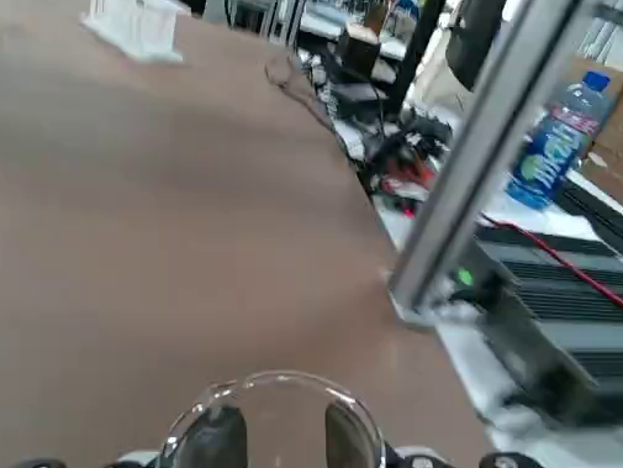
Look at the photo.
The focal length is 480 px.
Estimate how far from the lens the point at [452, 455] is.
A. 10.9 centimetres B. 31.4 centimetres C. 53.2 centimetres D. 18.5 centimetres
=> B. 31.4 centimetres
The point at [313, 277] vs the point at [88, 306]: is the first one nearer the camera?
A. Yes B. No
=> B. No
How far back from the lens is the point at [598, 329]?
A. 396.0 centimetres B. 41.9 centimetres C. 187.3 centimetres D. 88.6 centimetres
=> B. 41.9 centimetres
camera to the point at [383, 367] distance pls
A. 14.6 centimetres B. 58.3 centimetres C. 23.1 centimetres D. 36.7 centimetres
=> D. 36.7 centimetres
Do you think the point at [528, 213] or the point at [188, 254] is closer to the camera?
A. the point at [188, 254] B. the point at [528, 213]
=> A. the point at [188, 254]
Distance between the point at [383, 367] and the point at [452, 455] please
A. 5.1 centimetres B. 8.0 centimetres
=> B. 8.0 centimetres
